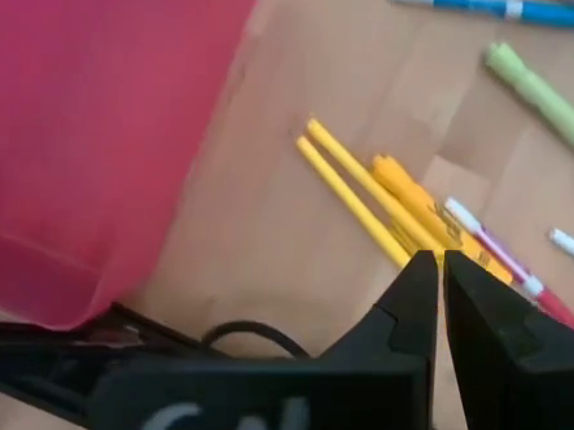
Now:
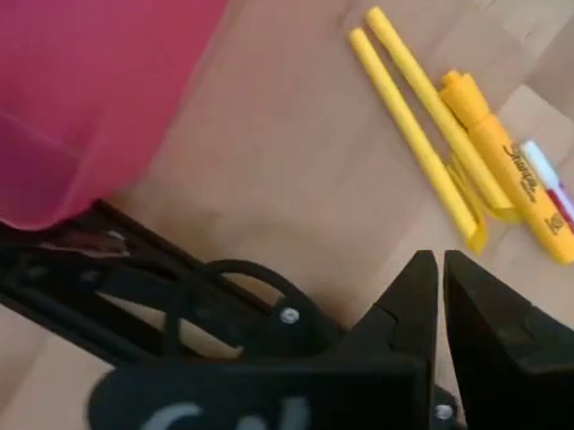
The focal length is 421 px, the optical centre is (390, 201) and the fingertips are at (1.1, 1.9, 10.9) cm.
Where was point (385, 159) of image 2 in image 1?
[341, 232]
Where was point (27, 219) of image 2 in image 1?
[61, 321]
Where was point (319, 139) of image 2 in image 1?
[286, 224]
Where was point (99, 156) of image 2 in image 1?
[116, 262]
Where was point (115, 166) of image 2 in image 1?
[128, 271]
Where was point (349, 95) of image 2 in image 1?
[303, 186]
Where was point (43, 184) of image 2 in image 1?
[71, 295]
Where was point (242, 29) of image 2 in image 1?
[216, 150]
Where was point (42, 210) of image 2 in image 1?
[73, 312]
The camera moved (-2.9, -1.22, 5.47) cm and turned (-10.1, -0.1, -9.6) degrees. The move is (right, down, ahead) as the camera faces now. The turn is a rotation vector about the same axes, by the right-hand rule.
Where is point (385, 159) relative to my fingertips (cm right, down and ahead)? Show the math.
Same point in image 1: (341, 232)
Lens distortion: small
Without the rotation = (341, 232) rotated by (10.1, 0.1, 9.6) degrees = (343, 149)
Disparity in x = 343 - 385 = -42 px
Pixels from centre = 343 - 390 = -47 px
Depth = (focal length * move right - pixels from centre * move ahead) / disparity = (421 * (-2.9) - (-47) * 5.47) / (-42) = (-1220.9 - (-257.09)) / (-42) = -963.81 / (-42) = 22.9 cm
Right of the camera = (x - centre x) * depth / focal length = (385 - 390) * 22.9 / 421 = -0.3 cm
Down from the camera = (y - centre y) * depth / focal length = (159 - 201) * 22.9 / 421 = -2.3 cm
From the fingertips = (right, down, depth) - fingertips = (-0.3, -2.3, 22.9) - (1.1, 1.9, 10.9) = (-1.4, -4.2, 12.0) cm
If I closed now, would that point be between the fingertips? no
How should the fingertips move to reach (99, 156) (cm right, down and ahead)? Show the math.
Same point in image 1: (116, 262)
Lens distortion: small
Without the rotation = (116, 262) rotated by (10.1, 0.1, 9.6) degrees = (117, 141)
Disparity in x = 117 - 99 = 18 px
Pixels from centre = 117 - 390 = -273 px
Depth = (focal length * move right - pixels from centre * move ahead) / disparity = (421 * (-2.9) - (-273) * 5.47) / 18 = (-1220.9 - (-1493.31)) / 18 = 272.41 / 18 = 15.1 cm
Right of the camera = (x - centre x) * depth / focal length = (99 - 390) * 15.1 / 421 = -10.4 cm
Down from the camera = (y - centre y) * depth / focal length = (156 - 201) * 15.1 / 421 = -1.6 cm
From the fingertips = (right, down, depth) - fingertips = (-10.4, -1.6, 15.1) - (1.1, 1.9, 10.9) = (-11.5, -3.5, 4.2) cm
If I closed now, would that point be between the fingertips? no
